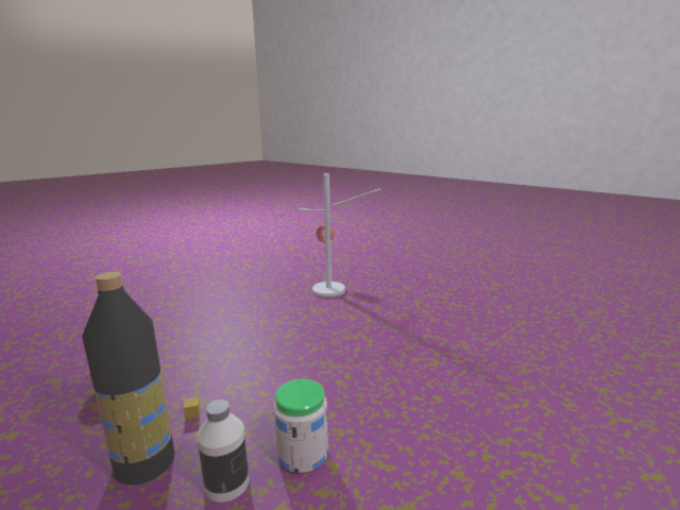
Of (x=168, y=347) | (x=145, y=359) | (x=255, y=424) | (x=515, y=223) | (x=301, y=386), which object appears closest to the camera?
(x=145, y=359)

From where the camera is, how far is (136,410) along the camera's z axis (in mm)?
572

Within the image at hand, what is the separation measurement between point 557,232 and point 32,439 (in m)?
2.008

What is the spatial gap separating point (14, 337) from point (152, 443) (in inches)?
27.42

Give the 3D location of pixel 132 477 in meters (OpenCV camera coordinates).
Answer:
(-0.302, 0.324, 0.599)

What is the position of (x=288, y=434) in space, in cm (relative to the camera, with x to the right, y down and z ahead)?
(-7.4, 25.9, 59.6)

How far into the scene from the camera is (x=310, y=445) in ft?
1.979

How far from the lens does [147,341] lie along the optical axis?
1.863ft

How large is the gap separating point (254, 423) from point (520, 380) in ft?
1.728

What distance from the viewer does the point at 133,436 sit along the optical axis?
58.0cm

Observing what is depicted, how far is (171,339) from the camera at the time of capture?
3.316ft

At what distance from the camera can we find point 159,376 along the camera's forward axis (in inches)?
23.75

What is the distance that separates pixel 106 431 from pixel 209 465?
159 millimetres

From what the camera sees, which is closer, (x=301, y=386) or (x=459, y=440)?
(x=301, y=386)

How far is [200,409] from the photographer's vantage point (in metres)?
0.760

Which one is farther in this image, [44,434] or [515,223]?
[515,223]

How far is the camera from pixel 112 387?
55.2cm
